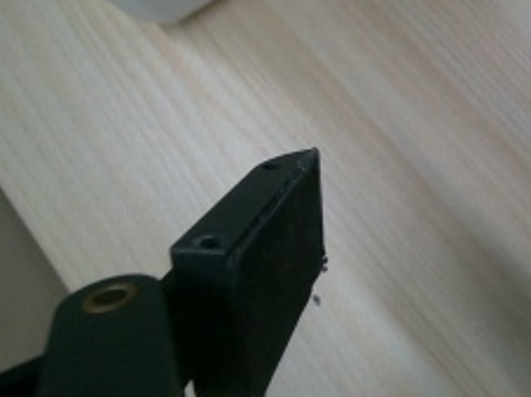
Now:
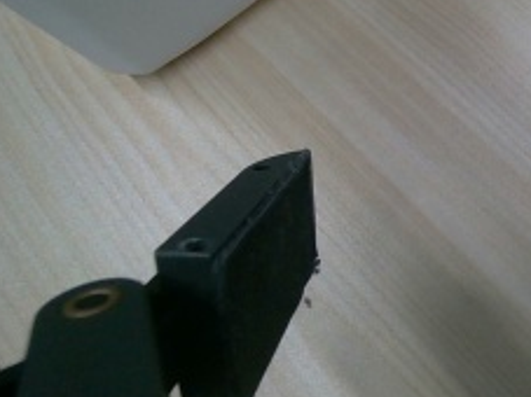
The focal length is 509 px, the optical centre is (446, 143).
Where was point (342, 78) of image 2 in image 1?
[346, 36]
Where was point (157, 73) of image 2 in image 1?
[180, 23]
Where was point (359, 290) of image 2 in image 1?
[352, 226]
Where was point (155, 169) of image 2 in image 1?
[179, 110]
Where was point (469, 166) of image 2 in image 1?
[455, 125]
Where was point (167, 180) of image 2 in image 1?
[189, 121]
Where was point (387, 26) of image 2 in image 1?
out of view
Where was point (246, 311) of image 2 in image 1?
on the gripper
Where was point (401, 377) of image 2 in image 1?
[383, 299]
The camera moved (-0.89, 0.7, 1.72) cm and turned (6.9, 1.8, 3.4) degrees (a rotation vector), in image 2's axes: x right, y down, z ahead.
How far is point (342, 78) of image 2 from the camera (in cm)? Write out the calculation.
In image 1: (346, 36)
Lens distortion: small
Corrected for the turn = (346, 36) rotated by (-6.9, -1.8, -3.4) degrees = (327, 105)
Disparity in y = 105 - 78 = 27 px
Pixels from centre = 105 - 143 = -38 px
Depth = (focal length * move down - pixels from centre * move ahead) / disparity = (509 * 0.7 - (-38) * 1.72) / 27 = (356.3 - (-65.36)) / 27 = 421.66 / 27 = 15.6 cm
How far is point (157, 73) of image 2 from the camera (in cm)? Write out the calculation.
In image 1: (180, 23)
Lens distortion: small
Corrected for the turn = (180, 23) rotated by (-6.9, -1.8, -3.4) degrees = (160, 101)
Disparity in y = 101 - 73 = 28 px
Pixels from centre = 101 - 143 = -42 px
Depth = (focal length * move down - pixels from centre * move ahead) / disparity = (509 * 0.7 - (-42) * 1.72) / 28 = (356.3 - (-72.24)) / 28 = 428.54 / 28 = 15.3 cm
